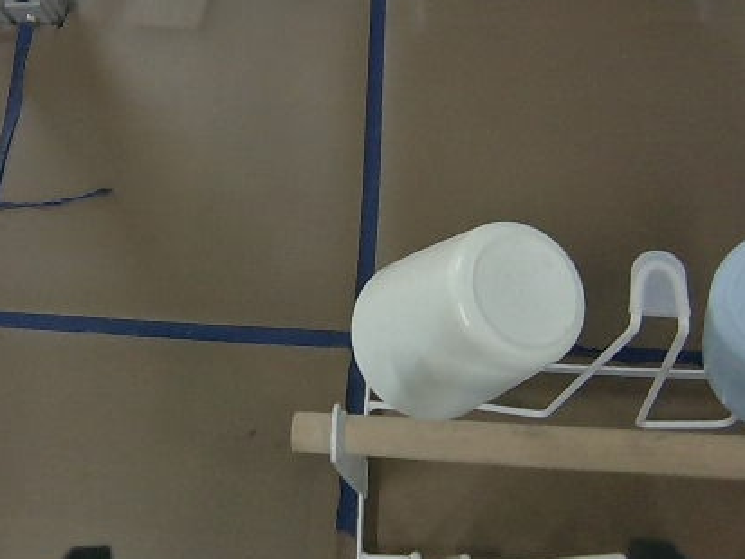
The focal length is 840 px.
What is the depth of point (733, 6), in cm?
50.3
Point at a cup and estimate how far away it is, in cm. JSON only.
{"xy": [453, 323], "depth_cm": 30.5}
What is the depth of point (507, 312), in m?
0.30
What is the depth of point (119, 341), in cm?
49.1
